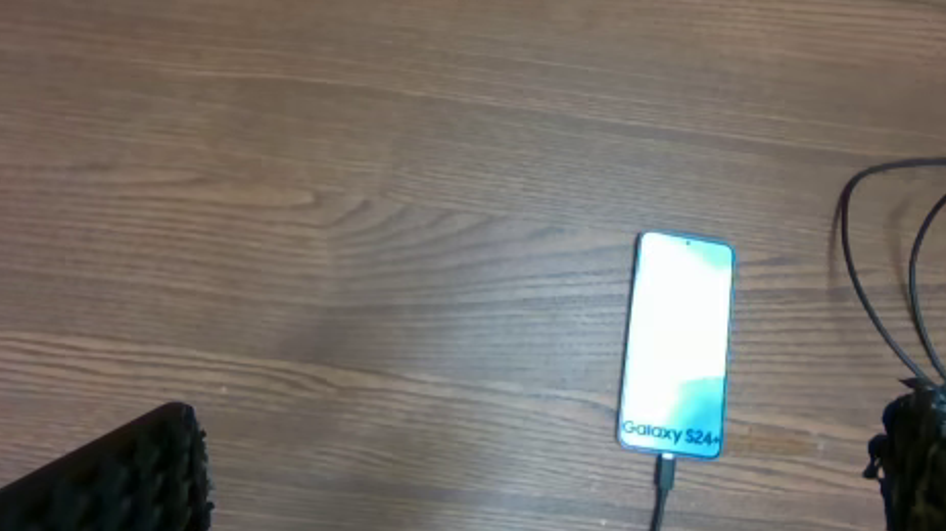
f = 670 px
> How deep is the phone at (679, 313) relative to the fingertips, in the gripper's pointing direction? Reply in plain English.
Something like 33.6 centimetres.
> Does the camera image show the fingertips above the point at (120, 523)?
Yes.
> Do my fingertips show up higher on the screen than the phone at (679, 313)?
No.
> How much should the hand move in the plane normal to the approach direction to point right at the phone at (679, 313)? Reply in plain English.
Move 11.4 centimetres right and 21.5 centimetres down.
